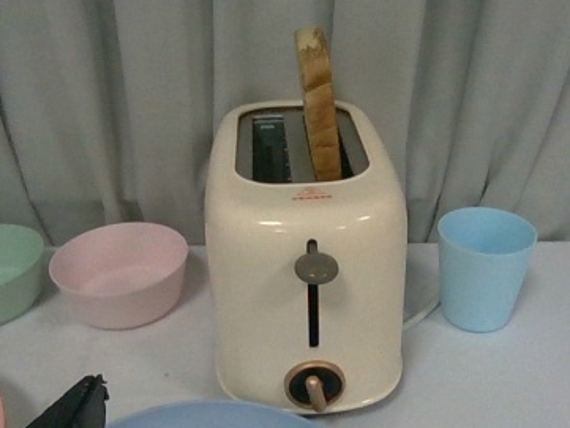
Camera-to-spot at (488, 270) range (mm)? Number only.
473
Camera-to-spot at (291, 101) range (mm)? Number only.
538
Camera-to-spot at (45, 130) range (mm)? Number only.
565
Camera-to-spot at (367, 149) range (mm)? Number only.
438
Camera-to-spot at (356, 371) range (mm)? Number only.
404
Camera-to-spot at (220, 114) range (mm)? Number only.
539
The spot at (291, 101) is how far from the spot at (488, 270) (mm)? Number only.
213
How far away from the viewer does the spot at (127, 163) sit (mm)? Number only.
581
